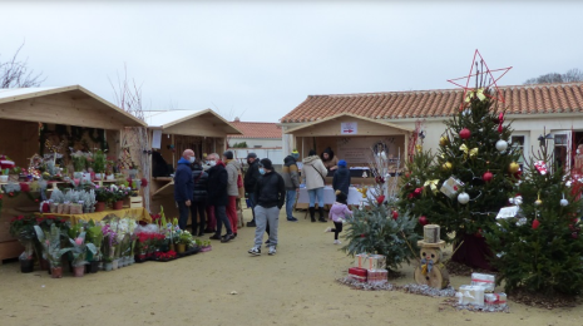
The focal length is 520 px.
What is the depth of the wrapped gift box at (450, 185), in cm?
677.3
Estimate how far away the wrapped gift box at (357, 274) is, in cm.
649.6
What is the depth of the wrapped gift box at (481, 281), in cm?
577.0
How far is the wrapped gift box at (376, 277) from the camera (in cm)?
639.1
